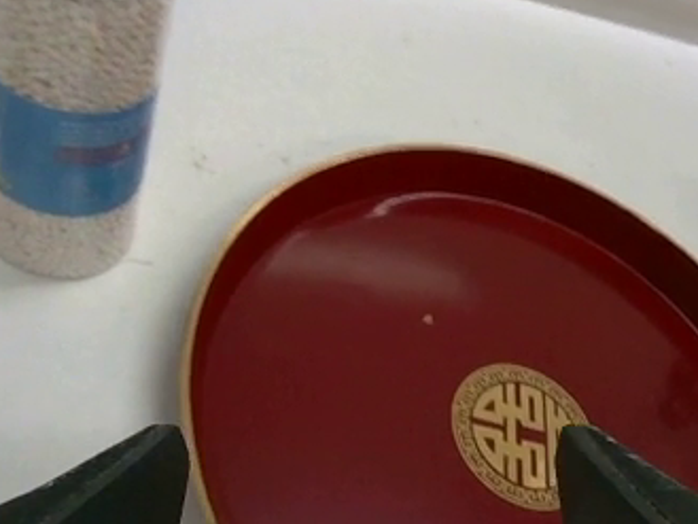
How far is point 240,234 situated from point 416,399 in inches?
3.95

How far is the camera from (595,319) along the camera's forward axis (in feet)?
1.35

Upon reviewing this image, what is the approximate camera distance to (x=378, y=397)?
0.34 m

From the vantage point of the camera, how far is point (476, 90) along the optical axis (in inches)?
19.95

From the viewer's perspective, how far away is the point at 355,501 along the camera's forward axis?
308 mm

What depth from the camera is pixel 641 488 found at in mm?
103

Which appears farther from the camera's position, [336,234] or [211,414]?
[336,234]

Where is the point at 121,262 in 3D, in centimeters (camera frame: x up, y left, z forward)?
(-0.1, 9.3, 34.9)

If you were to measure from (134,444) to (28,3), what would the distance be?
6.25 inches

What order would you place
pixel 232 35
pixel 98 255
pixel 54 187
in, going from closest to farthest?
1. pixel 54 187
2. pixel 98 255
3. pixel 232 35

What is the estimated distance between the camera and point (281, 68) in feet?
1.51

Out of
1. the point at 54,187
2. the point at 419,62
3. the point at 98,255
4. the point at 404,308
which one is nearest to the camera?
the point at 54,187

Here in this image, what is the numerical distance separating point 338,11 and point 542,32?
0.500ft

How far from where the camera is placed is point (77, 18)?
0.807 ft

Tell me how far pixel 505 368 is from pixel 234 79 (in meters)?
0.20

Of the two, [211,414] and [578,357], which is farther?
[578,357]

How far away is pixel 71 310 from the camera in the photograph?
0.33 metres

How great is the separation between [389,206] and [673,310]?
164 mm

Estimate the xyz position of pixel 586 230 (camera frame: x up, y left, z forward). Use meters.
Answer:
(0.017, -0.129, 0.445)

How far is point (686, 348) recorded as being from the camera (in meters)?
0.42

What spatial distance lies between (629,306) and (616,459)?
0.33 m

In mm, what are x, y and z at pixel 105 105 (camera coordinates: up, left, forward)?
(49, 77, 273)
